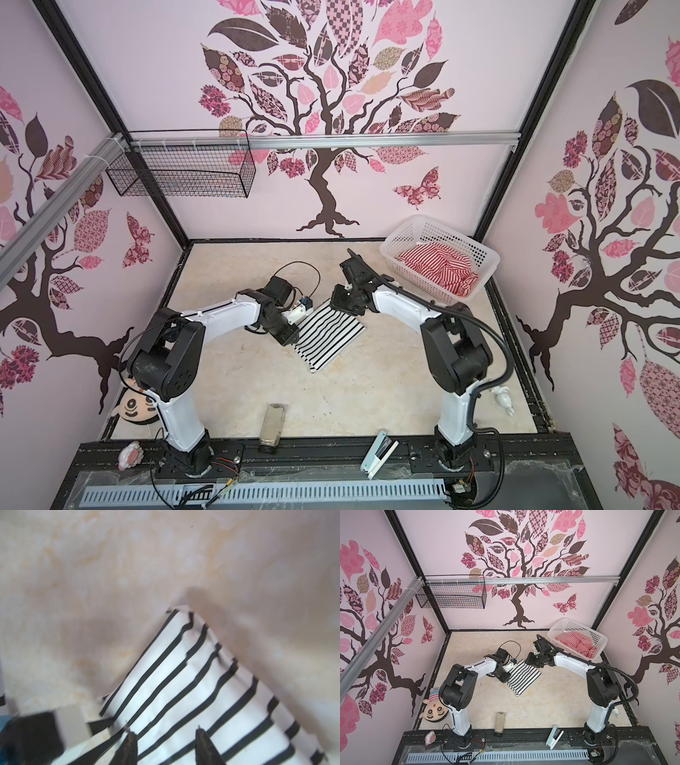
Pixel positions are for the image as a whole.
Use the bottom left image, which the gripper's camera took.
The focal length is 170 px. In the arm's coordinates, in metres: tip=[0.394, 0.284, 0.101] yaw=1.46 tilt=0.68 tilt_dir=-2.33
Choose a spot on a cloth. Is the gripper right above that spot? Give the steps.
Cloth: pixel (205, 697)
Spot straight below the gripper: (205, 697)
Error right in the picture ≈ 0.000 m
Error up in the picture ≈ 0.000 m
Picture right, in the arm's axes = (cos(yaw), sin(yaw)) = (cos(1.46), sin(1.46)) = (0.111, 0.994)
Picture up, in the arm's axes = (-sin(yaw), cos(yaw)) = (-0.994, 0.111)
Move = error right × picture right + error up × picture up = 0.000 × (0.111, 0.994) + 0.000 × (-0.994, 0.111) = (0.000, 0.000) m
Target = tip + move = (0.394, 0.284) + (0.000, 0.000) = (0.394, 0.284) m
Length of the move = √(0.000² + 0.000²) = 0.000 m
Lined up (within 0.02 m)? 0.000 < 0.02, so yes
